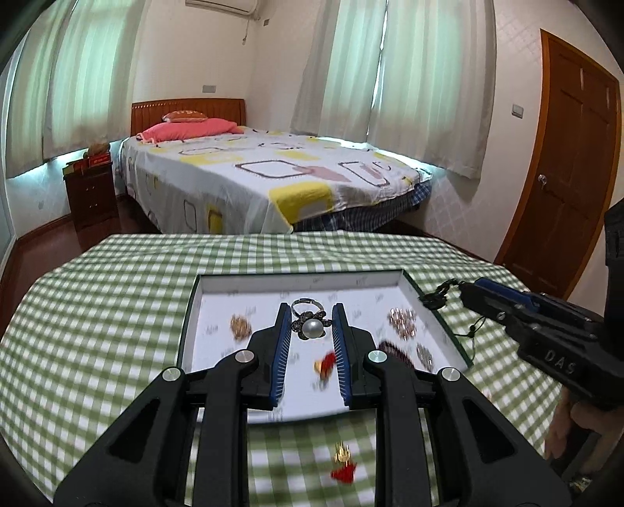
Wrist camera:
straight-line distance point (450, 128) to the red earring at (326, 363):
169 centimetres
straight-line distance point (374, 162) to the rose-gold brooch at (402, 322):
118 centimetres
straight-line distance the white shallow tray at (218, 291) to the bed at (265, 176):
43 centimetres
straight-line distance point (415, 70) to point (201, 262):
181 centimetres
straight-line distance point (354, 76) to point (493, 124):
110 centimetres
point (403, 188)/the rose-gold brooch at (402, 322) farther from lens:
Point (403, 188)
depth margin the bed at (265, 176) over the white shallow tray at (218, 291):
33 centimetres
